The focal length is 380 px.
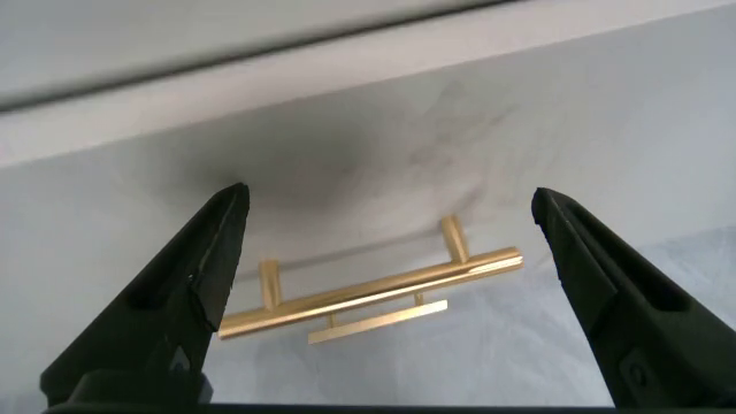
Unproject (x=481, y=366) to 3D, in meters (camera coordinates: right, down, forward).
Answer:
(0.184, 0.253, 0.592)

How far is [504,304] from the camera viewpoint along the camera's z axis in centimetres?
62.8

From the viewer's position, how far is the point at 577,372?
0.574 meters

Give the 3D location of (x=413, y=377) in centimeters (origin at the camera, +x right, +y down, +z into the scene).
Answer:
(7.8, 27.4, 59.9)

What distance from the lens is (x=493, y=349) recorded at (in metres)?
0.604

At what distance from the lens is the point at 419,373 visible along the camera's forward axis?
0.601 m

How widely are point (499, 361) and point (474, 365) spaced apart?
0.131 feet

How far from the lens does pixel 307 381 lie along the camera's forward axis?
613mm

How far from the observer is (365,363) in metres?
0.614

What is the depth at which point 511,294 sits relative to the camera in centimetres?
62.8

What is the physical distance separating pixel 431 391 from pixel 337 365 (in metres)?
0.154

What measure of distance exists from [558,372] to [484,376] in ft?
0.365

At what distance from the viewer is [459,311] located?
630 mm

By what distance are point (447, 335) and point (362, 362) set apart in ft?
0.478
